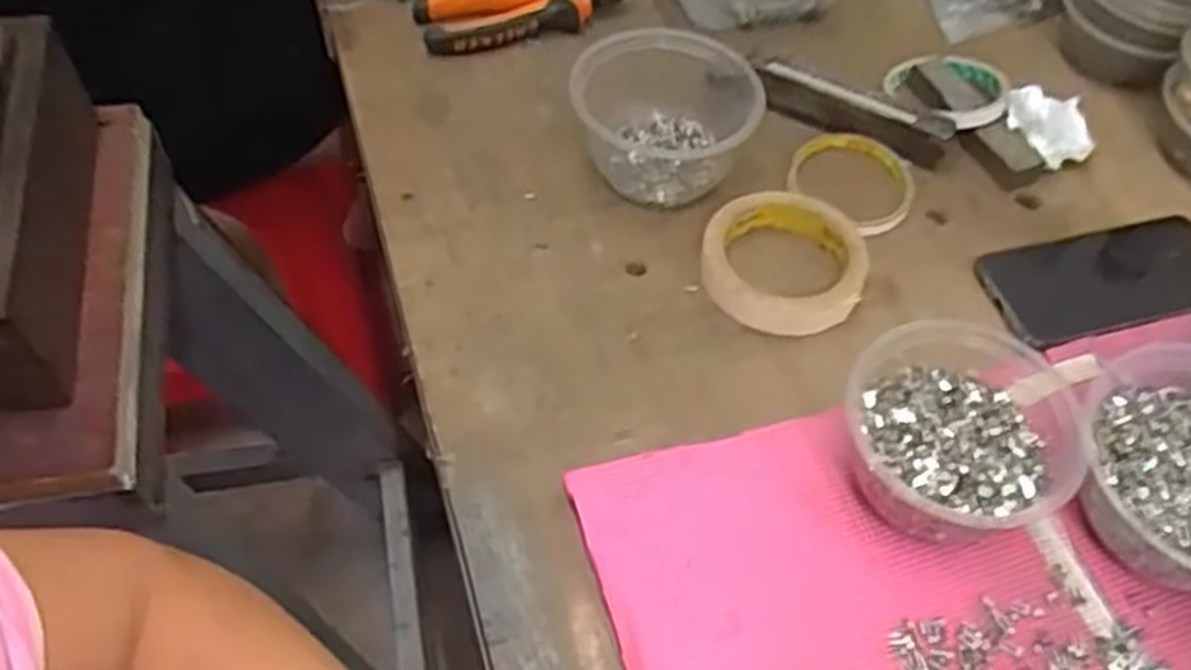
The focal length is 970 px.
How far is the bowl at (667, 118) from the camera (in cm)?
61.0
